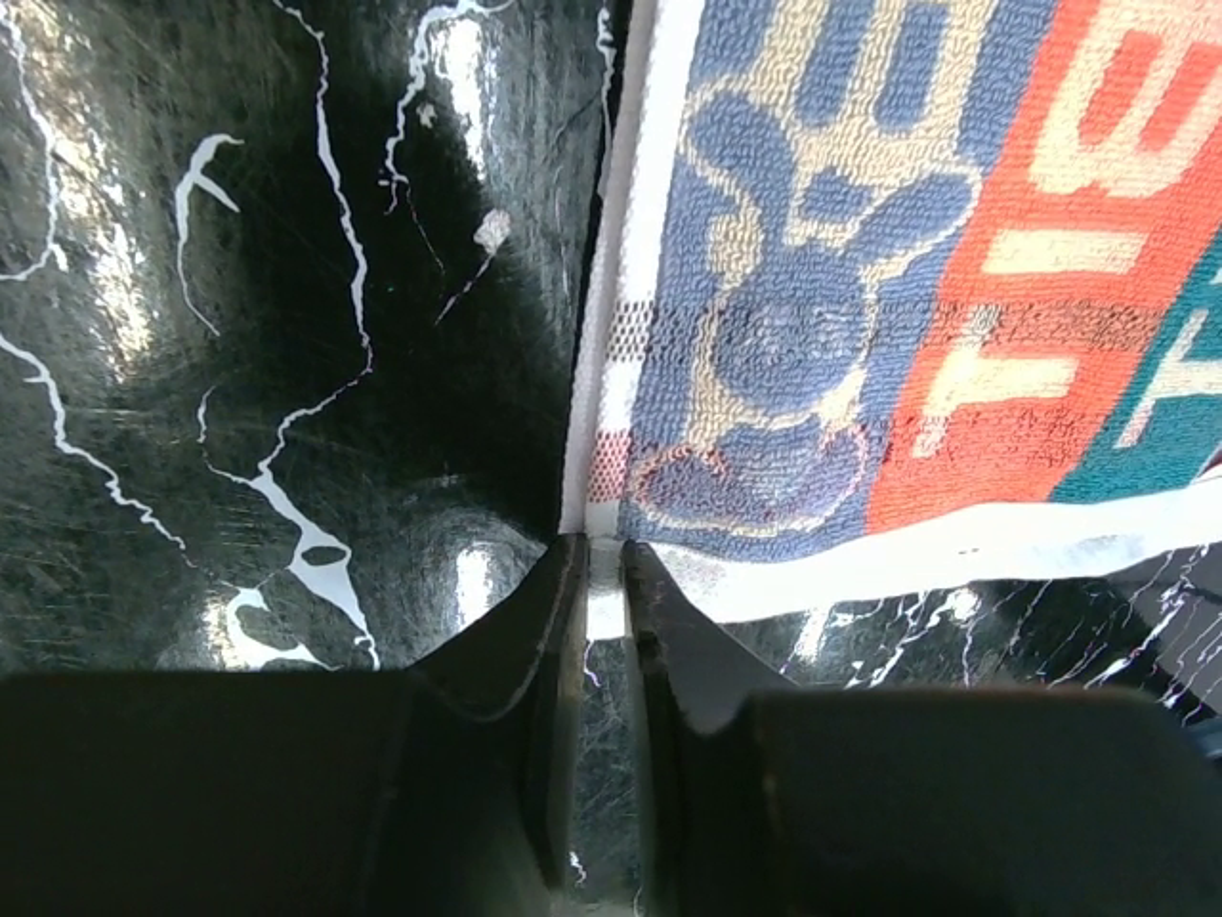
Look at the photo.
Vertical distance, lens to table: 11.2 centimeters
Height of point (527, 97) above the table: 0.0 centimeters
